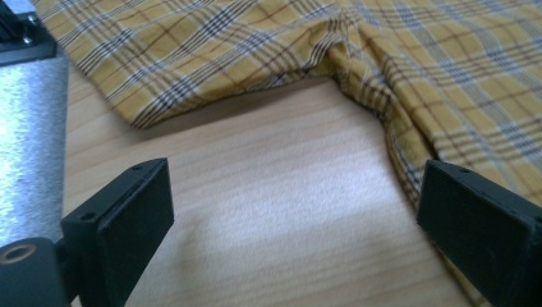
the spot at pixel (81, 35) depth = 16 centimeters
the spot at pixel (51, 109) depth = 90 centimeters
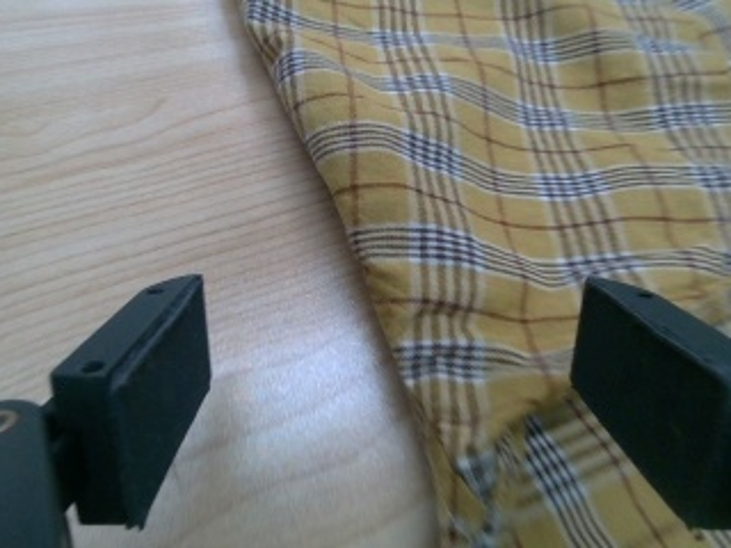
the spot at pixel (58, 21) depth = 18 centimeters
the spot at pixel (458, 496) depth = 10 centimeters
